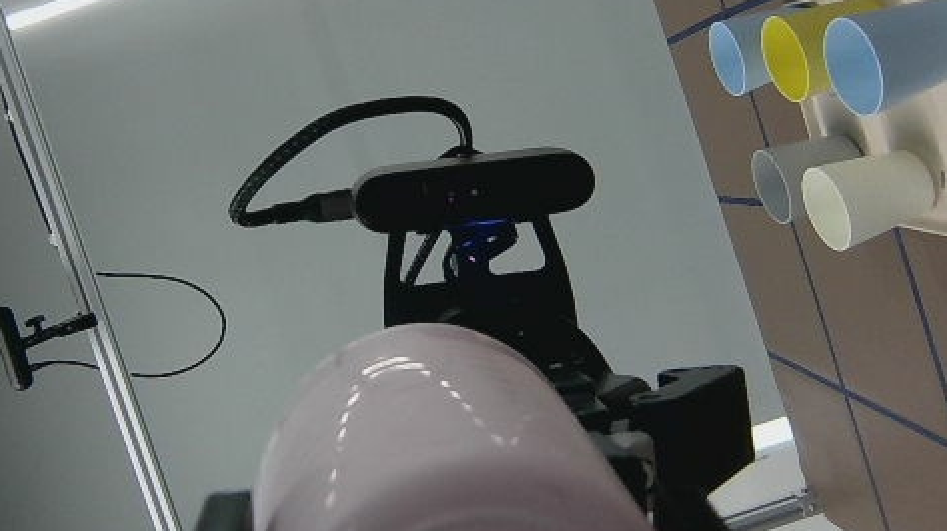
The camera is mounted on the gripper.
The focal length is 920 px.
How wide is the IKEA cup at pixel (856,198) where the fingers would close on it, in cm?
Approximately 6.6 cm

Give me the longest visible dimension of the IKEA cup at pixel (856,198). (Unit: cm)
Approximately 10.7 cm

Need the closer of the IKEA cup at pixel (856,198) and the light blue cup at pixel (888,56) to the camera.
The light blue cup

